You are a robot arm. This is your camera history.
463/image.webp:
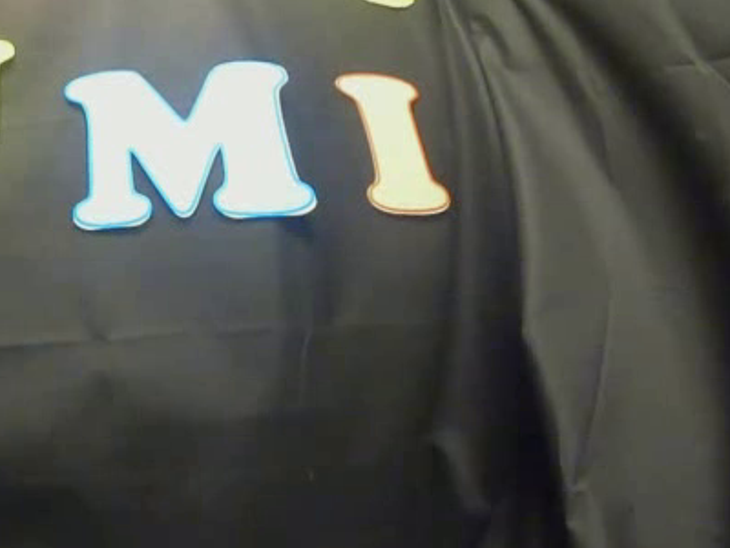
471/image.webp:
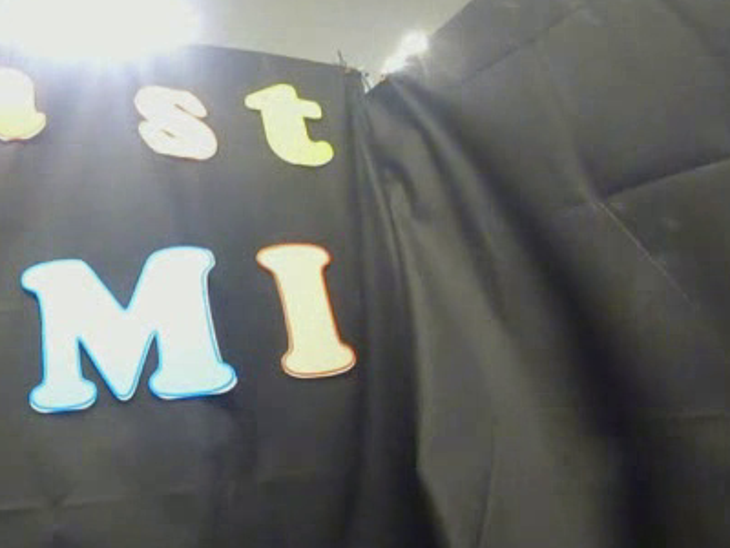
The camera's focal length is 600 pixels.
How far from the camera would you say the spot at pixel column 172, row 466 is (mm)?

895 millimeters

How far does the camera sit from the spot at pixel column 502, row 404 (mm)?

1001 millimeters

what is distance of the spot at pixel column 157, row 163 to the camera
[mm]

1135 millimeters

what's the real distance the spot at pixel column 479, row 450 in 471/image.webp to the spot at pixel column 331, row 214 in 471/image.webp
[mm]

627 millimeters

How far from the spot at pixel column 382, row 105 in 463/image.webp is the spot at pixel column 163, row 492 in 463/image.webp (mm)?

810 millimeters

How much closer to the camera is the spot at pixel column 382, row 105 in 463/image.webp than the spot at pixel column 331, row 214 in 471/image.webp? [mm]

273 millimeters

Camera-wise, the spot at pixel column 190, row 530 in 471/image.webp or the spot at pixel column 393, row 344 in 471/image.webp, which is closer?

the spot at pixel column 190, row 530 in 471/image.webp

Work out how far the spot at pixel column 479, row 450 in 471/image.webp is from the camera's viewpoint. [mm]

980 millimeters

